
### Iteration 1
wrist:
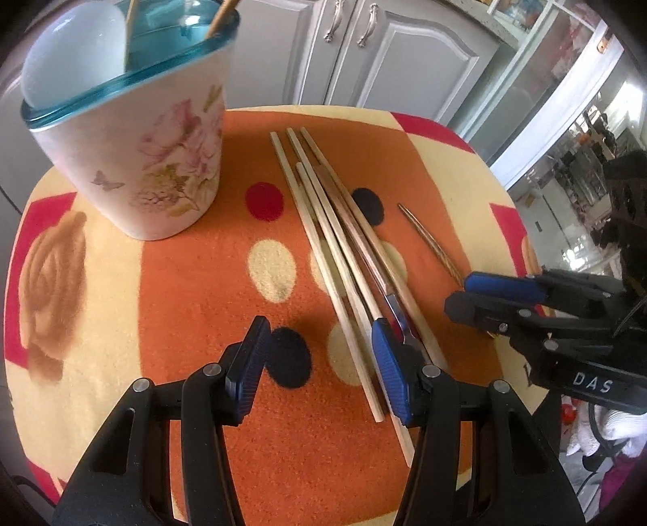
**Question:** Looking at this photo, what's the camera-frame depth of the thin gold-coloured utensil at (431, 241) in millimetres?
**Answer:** about 191 mm

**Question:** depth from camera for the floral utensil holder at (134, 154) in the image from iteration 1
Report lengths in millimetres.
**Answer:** about 73 mm

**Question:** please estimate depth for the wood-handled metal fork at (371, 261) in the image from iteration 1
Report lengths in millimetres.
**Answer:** about 165 mm


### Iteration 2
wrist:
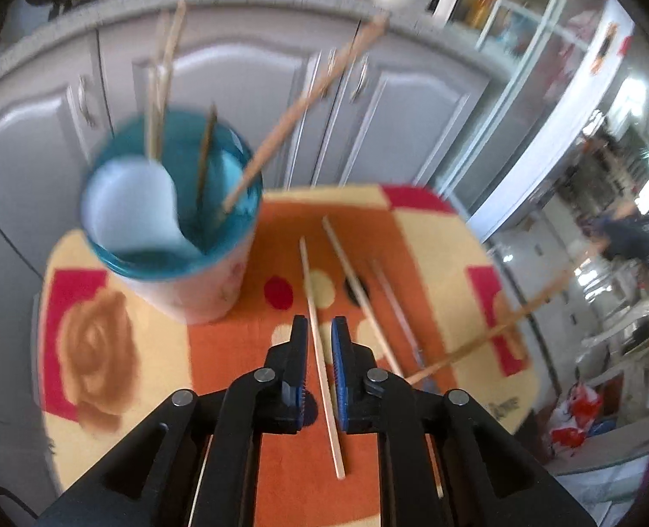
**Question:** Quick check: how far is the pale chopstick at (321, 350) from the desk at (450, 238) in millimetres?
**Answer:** about 254 mm

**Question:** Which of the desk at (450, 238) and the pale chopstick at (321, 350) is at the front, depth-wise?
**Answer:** the pale chopstick

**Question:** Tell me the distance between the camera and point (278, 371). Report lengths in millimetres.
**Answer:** about 79 mm

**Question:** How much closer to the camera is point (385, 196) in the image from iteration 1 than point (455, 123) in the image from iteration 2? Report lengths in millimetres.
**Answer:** 429 mm


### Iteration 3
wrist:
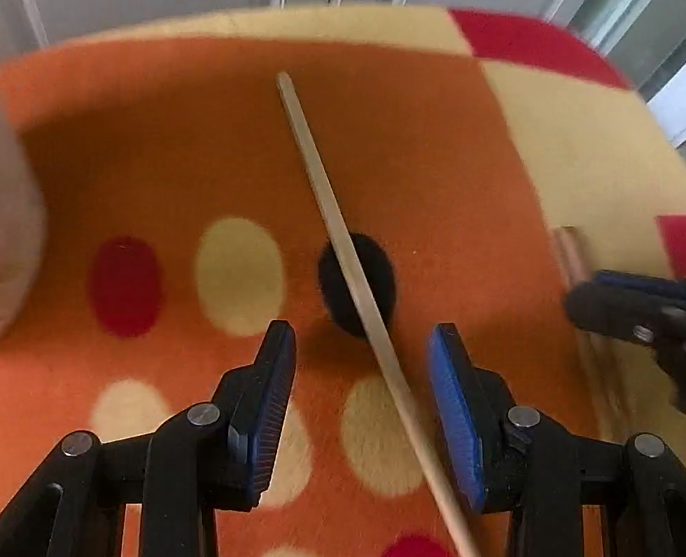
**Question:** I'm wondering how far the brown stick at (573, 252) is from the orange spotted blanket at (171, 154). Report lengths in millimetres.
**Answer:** about 175 mm

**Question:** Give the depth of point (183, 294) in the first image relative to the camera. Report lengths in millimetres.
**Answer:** about 134 mm

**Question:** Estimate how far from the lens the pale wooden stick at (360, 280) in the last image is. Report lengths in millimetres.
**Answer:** about 148 mm

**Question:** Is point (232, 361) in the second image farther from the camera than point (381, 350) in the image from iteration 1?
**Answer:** yes

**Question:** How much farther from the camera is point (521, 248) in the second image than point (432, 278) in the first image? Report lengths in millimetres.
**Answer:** 1172 mm

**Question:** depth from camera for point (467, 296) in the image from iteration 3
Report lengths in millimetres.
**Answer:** about 157 mm

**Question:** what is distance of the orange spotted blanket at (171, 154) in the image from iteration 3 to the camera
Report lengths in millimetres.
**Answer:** about 153 mm

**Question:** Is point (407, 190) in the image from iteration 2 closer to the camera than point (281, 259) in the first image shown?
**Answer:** no

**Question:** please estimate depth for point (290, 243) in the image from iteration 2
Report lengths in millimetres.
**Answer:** about 286 mm

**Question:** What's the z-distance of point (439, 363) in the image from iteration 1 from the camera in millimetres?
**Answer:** about 146 mm

